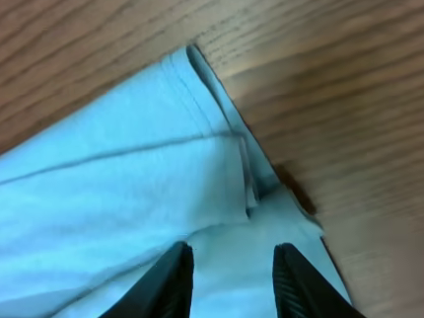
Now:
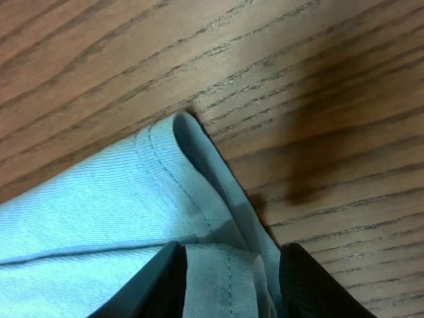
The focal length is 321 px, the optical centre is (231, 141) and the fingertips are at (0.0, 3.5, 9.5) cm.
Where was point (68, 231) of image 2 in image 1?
[109, 139]
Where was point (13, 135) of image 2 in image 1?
[67, 70]
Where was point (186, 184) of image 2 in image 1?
[195, 93]
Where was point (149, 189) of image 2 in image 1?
[170, 97]
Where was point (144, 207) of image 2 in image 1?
[165, 114]
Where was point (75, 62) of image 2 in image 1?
[115, 14]
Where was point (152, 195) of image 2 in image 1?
[172, 102]
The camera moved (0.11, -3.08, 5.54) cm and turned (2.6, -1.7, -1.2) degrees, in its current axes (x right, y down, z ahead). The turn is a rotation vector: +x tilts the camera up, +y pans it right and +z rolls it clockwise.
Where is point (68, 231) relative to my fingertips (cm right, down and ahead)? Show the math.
Same point in image 1: (109, 139)
Lens distortion: small
With the camera's turn undone = (109, 139) rotated by (-2.6, 1.7, 1.2) degrees = (120, 151)
Shift in y = 151 - 231 = -80 px
Pixels from centre = 151 - 141 = 10 px
Depth = (focal length × move down - pixels from centre × move ahead) / shift = (321 × (-3.08) - 10 × 5.54) / (-80) = (-988.68 - 55.4) / (-80) = -1044.08 / (-80) = 13.1 cm
Right of the camera = (x - centre x) × depth / focal length = (68 - 231) × 13.1 / 321 = -6.7 cm
Down from the camera = (y - centre y) × depth / focal length = (231 - 141) × 13.1 / 321 = 3.7 cm
From the fingertips = (right, down, depth) - fingertips = (-6.7, 3.7, 13.1) - (0.0, 3.5, 9.5) = (-6.7, 0.2, 3.6) cm
Would closing now pinch that exact spot? no
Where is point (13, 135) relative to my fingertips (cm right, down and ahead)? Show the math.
Same point in image 1: (67, 70)
Lens distortion: small
With the camera's turn undone = (67, 70) rotated by (-2.6, 1.7, 1.2) degrees = (82, 83)
Shift in x = 82 - 13 = 69 px
Pixels from centre = 82 - 231 = -149 px
Depth = (focal length × move right - pixels from centre × move ahead) / shift = (321 × 0.11 - (-149) × 5.54) / 69 = (35.31 - (-825.46)) / 69 = 860.77 / 69 = 12.5 cm
Right of the camera = (x - centre x) × depth / focal length = (13 - 231) × 12.5 / 321 = -8.5 cm
Down from the camera = (y - centre y) × depth / focal length = (135 - 141) × 12.5 / 321 = -0.2 cm
From the fingertips = (right, down, depth) - fingertips = (-8.5, -0.2, 12.5) - (0.0, 3.5, 9.5) = (-8.5, -3.7, 3.0) cm
Would closing now pinch that exact spot? no
